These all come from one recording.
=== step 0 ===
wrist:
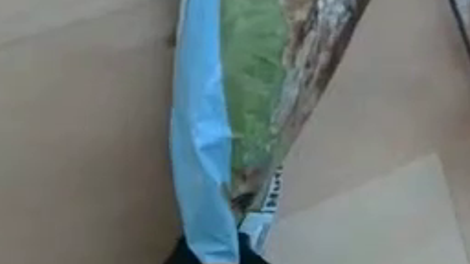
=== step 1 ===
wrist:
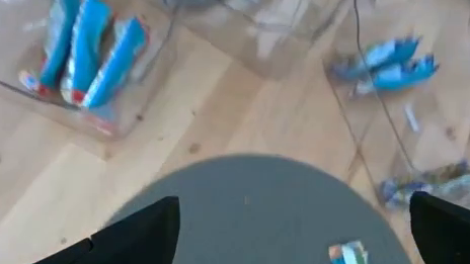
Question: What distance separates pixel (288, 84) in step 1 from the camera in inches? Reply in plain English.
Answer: From where the picture was taken, pixel (288, 84) in step 1 is about 16.4 inches away.

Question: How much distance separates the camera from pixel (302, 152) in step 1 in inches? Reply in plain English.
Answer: From where the picture was taken, pixel (302, 152) in step 1 is about 15.2 inches away.

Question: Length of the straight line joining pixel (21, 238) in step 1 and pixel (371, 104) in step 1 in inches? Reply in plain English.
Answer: The direct distance between pixel (21, 238) in step 1 and pixel (371, 104) in step 1 works out to 16.5 inches.

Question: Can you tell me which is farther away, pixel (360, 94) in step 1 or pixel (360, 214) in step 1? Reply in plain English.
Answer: Between pixel (360, 94) in step 1 and pixel (360, 214) in step 1, the greater distance from the camera belongs to pixel (360, 94) in step 1.

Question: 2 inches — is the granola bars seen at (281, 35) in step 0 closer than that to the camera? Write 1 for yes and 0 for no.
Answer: 0

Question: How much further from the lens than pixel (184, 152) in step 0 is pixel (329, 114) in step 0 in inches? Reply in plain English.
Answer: The difference in camera distance, pixel (329, 114) in step 0 minus pixel (184, 152) in step 0, is 1.2 inches.

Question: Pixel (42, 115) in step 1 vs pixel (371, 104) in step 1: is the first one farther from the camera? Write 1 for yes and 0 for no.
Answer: 0

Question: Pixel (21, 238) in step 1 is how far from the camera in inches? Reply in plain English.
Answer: The camera is separated from pixel (21, 238) in step 1 by 12.4 inches.

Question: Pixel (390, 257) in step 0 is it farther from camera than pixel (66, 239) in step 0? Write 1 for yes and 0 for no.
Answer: 1

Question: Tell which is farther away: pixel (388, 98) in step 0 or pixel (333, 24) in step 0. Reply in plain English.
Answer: From the camera's viewpoint, the farther of pixel (388, 98) in step 0 and pixel (333, 24) in step 0 is pixel (388, 98) in step 0.

